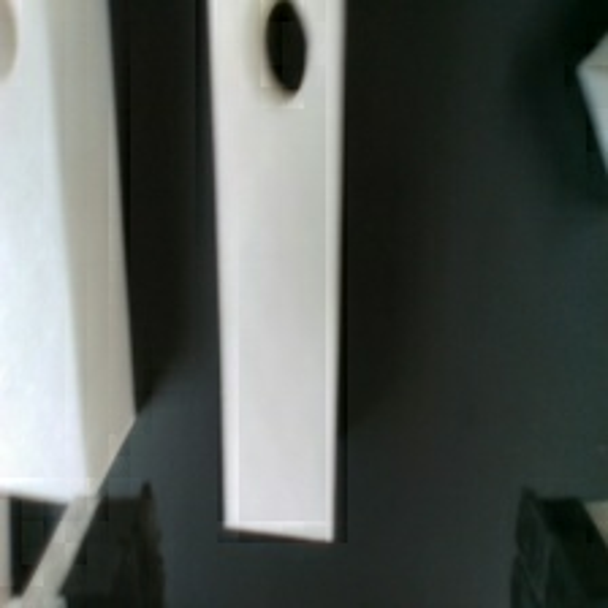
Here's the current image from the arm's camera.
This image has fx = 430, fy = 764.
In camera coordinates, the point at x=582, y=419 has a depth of 143 millimeters.
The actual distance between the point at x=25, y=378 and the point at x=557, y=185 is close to 158 millimeters.
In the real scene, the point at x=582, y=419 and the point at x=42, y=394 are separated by 167 millimeters, point to point.
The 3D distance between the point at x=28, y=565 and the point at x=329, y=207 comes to 149 millimeters.
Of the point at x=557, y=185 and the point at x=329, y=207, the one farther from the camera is the point at x=557, y=185.
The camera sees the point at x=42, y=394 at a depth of 120 millimeters.
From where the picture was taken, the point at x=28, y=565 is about 168 millimeters away.
